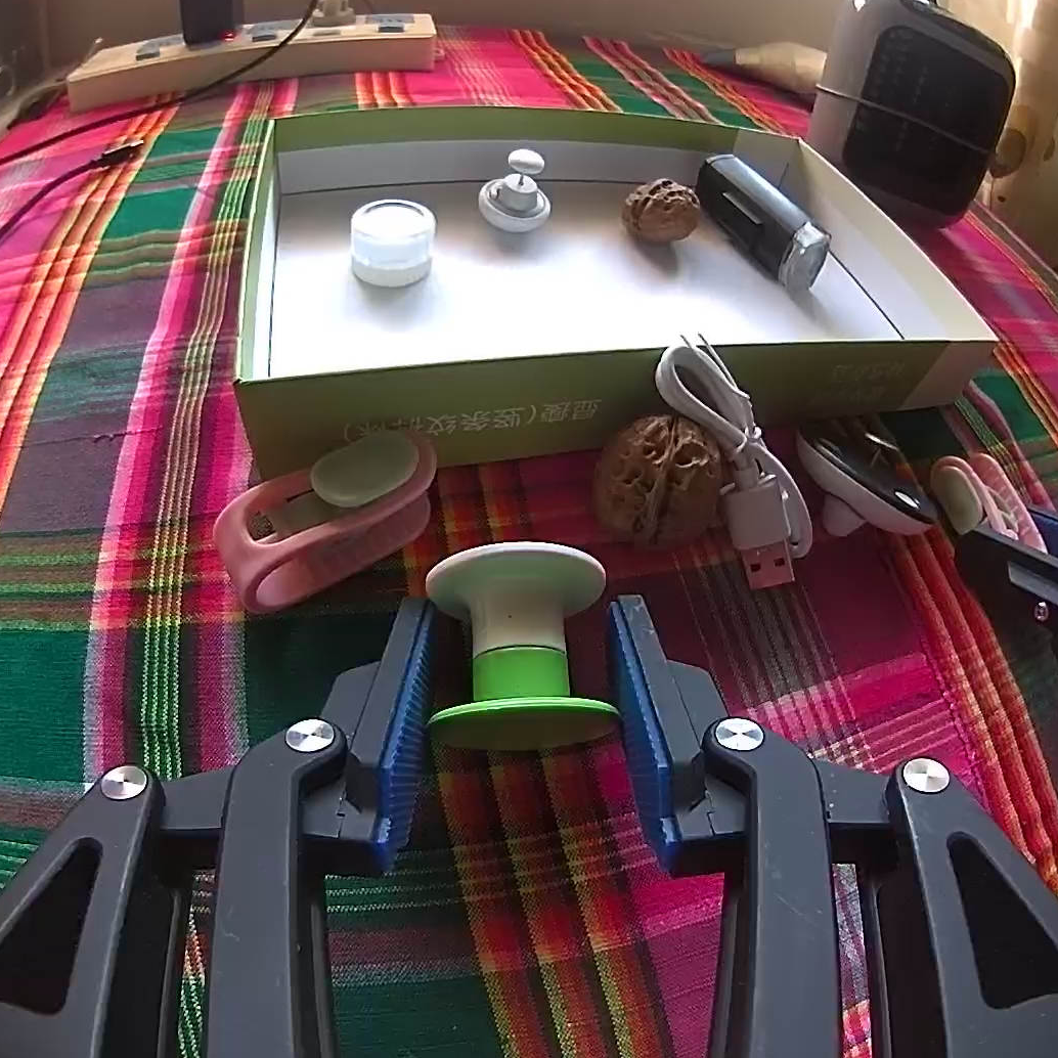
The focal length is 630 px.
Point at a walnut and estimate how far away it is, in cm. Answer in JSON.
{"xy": [659, 476], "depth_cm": 12.6}
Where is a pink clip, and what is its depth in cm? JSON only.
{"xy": [283, 569], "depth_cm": 11.9}
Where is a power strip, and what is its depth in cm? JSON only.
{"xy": [380, 42], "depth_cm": 32.4}
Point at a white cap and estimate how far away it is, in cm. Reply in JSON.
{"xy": [392, 236], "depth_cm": 18.2}
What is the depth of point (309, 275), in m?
0.191
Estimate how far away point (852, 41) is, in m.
0.241
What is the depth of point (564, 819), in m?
0.106
